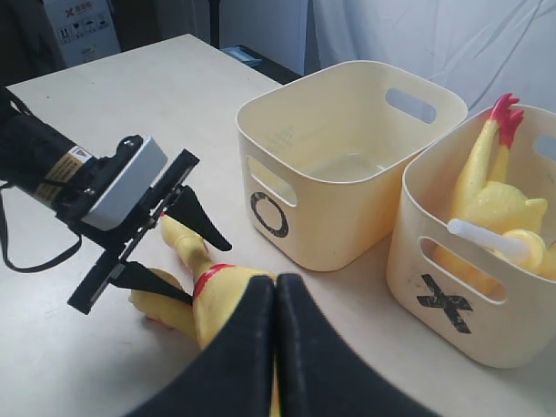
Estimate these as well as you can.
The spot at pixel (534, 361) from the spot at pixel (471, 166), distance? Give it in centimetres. 19.6 cm
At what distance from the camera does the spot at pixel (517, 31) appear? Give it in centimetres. 61.6 cm
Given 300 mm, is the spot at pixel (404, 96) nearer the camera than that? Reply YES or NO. NO
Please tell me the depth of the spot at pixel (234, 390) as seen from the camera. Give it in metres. 0.069 m
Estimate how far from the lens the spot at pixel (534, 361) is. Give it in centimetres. 44.1 cm
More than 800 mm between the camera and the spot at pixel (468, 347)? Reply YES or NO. NO
